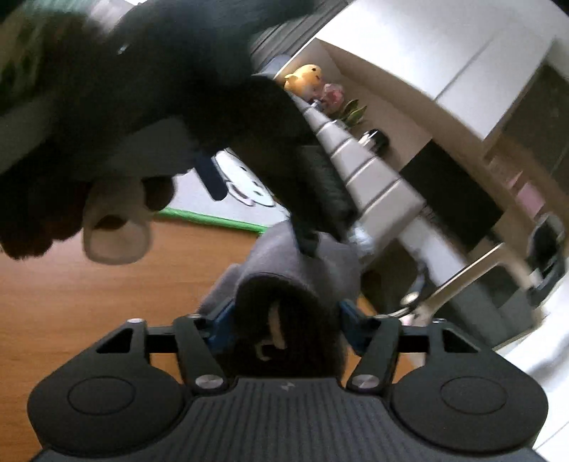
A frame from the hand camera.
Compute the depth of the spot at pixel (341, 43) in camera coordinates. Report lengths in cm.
Roughly 152.8 centimeters.
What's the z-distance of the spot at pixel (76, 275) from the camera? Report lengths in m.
Somewhere near 0.134 meters.
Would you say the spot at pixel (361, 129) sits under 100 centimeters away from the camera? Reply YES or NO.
NO
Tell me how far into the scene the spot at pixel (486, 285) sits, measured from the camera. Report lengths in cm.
I'd say 71.9 centimeters.
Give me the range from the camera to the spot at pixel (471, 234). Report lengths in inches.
The camera is 54.5 inches from the spot at pixel (471, 234).
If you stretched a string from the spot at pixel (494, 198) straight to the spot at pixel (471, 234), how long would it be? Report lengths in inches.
Somewhere around 12.6 inches.
